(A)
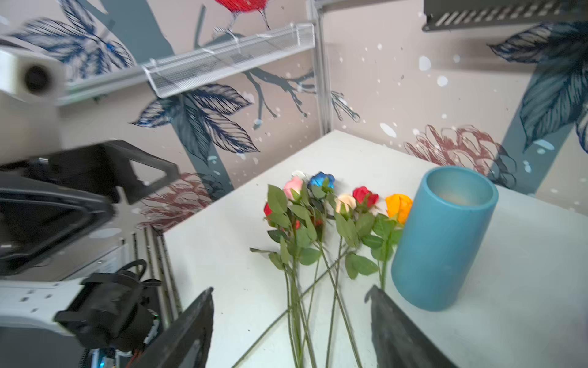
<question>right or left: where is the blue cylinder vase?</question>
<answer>right</answer>
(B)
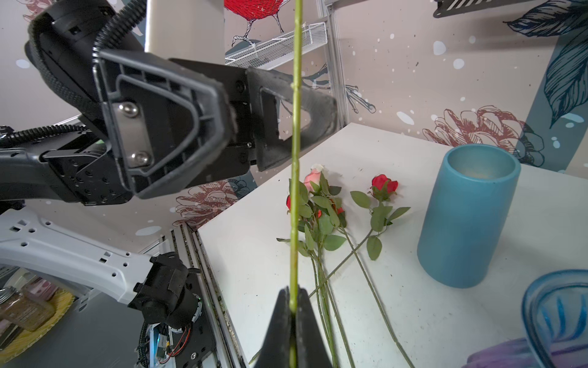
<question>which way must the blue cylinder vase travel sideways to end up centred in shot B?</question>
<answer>left</answer>
